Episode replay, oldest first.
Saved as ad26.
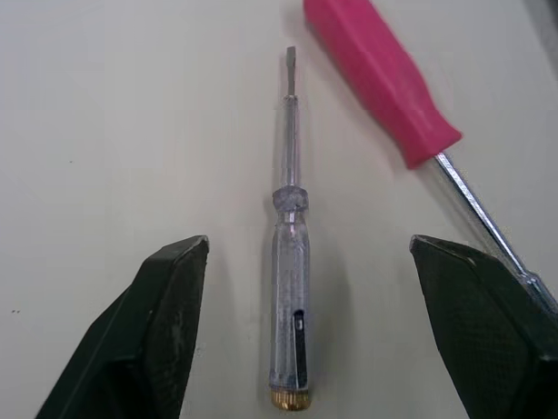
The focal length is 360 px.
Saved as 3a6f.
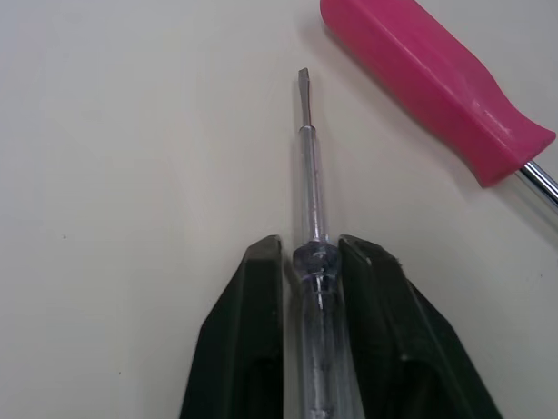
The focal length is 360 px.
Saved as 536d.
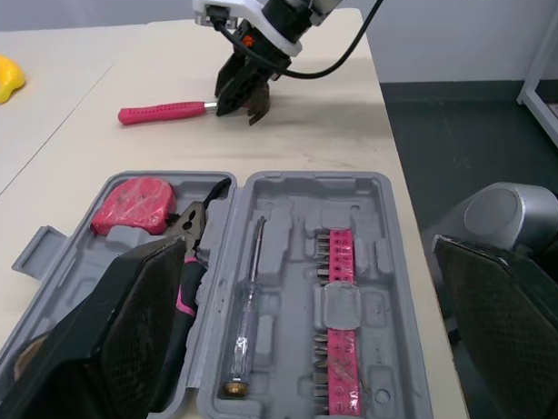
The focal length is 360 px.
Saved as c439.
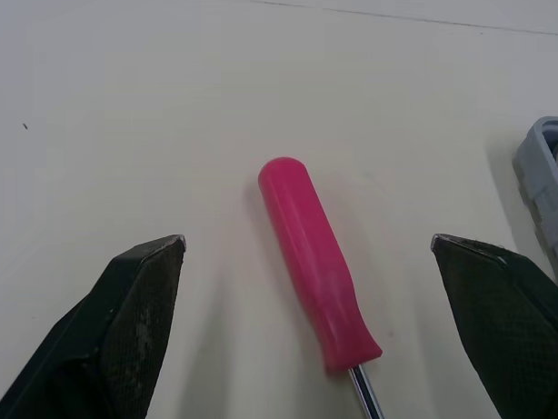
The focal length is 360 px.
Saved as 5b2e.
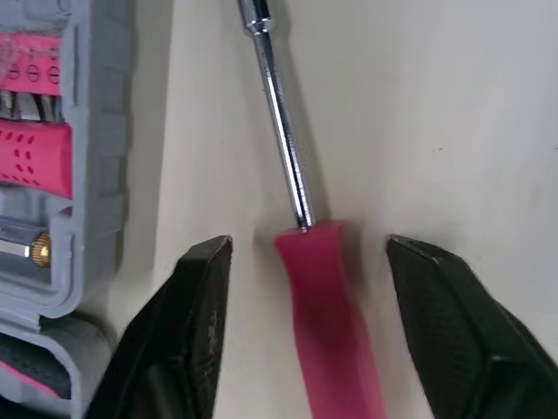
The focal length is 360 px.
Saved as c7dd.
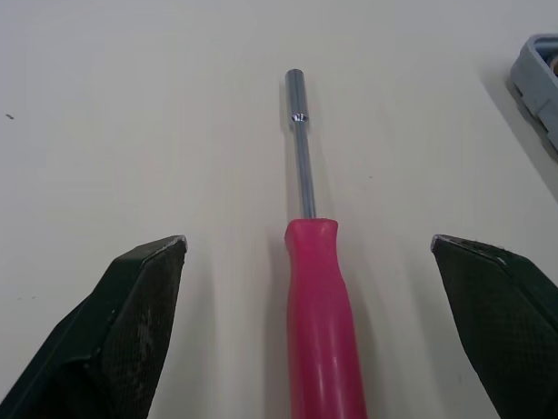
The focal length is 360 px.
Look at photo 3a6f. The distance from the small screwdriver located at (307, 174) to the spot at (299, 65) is 4.4 cm.
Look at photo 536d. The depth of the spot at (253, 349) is 21.6 cm.
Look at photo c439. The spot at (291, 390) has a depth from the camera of 12.8 cm.
